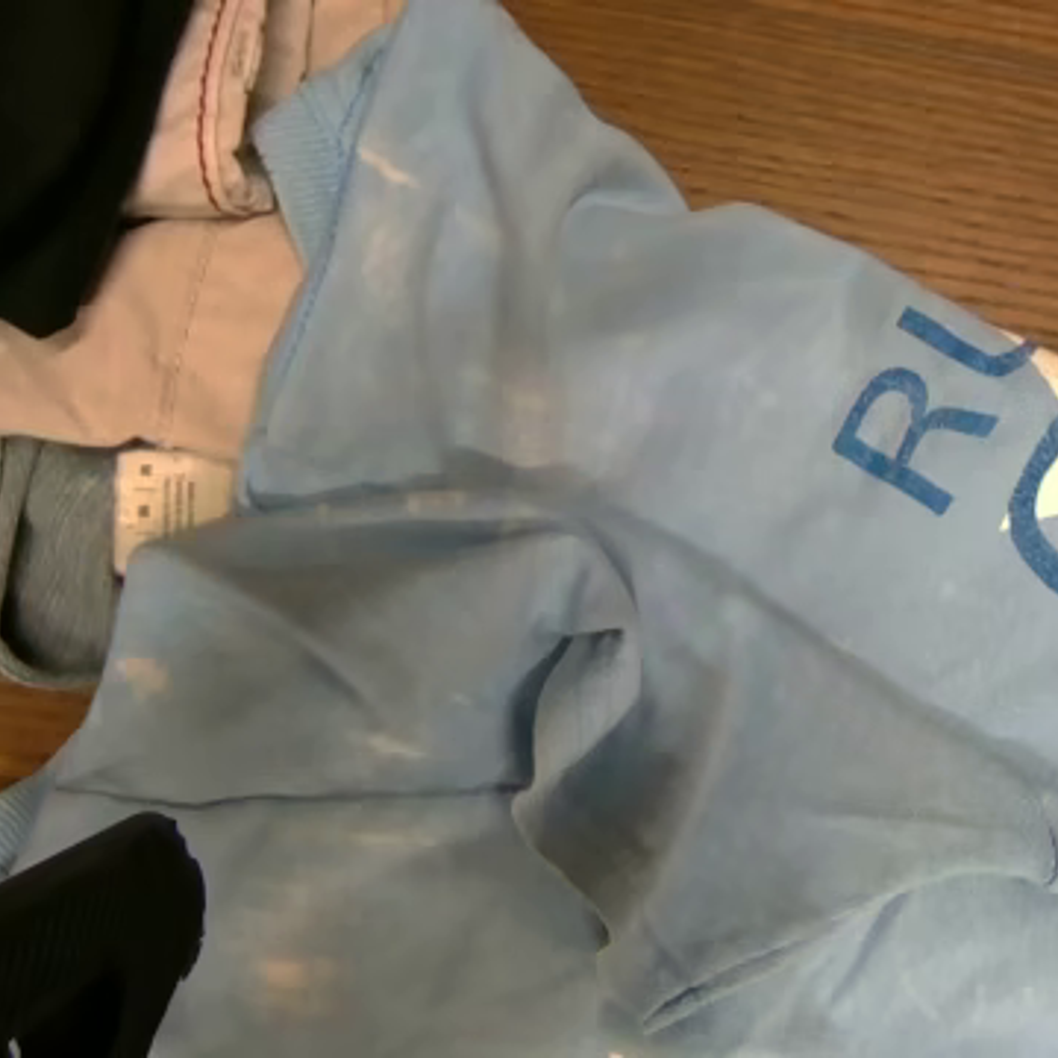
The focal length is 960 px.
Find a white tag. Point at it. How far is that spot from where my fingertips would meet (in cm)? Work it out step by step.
Where the fingertips would meet: pixel (637, 869), depth ≈ 9.5 cm
White tag: pixel (168, 483), depth ≈ 19.6 cm
Ahead = object depth - fingertip depth = 19.6 - 9.5 = 10.1 cm
Right of the fingertips ≈ -9.8 cm
Down from the fingertips ≈ -4.4 cm
Distance = √(ahead² + right² + down²) = √(10.1² + (-9.8)² + (-4.4)²) = 14.7 cm
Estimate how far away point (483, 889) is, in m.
0.216
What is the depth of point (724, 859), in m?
0.215
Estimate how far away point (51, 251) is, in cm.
16.3
